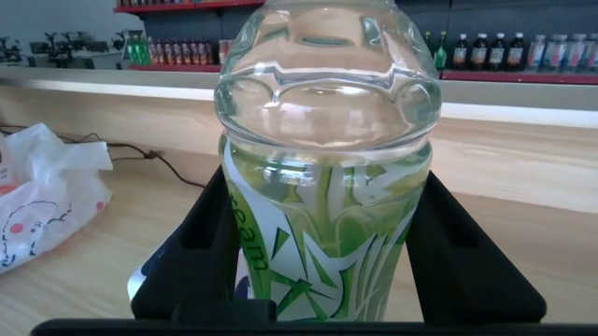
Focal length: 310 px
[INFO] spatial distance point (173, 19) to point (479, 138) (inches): 94
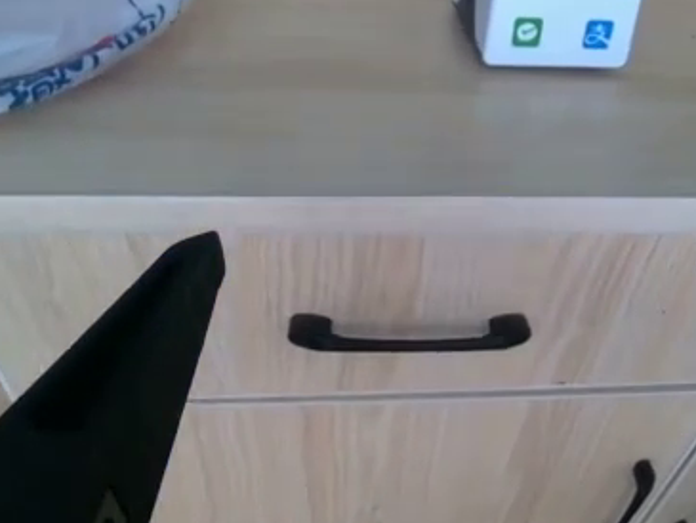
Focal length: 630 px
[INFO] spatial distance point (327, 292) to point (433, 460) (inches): 7
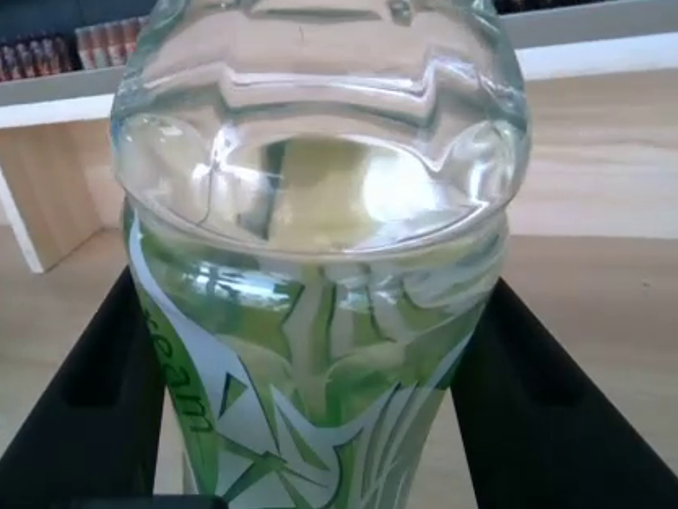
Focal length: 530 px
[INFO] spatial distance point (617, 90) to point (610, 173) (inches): 2
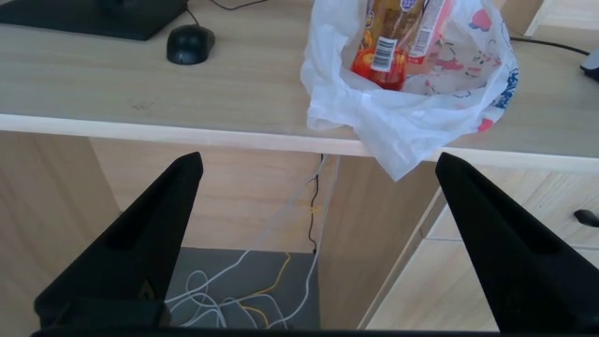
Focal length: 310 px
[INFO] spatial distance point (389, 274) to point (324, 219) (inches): 22
